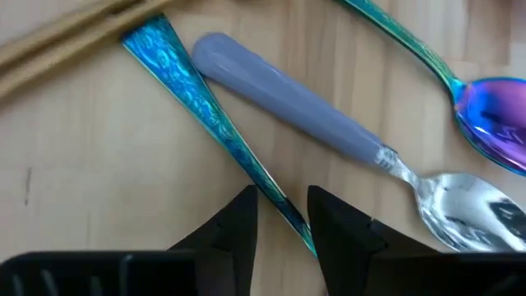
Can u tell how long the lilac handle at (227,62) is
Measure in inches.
It's 3.5 inches long.
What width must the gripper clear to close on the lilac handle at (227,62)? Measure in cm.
Close to 1.7 centimetres.
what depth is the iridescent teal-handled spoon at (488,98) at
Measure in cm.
I'd estimate 11.8 centimetres.
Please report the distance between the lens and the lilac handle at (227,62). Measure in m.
The lilac handle at (227,62) sits about 0.108 metres away.
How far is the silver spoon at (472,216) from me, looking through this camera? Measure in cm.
The camera is 11.4 centimetres from the silver spoon at (472,216).
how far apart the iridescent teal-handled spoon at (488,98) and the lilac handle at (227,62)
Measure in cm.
My estimate is 11.7 centimetres.
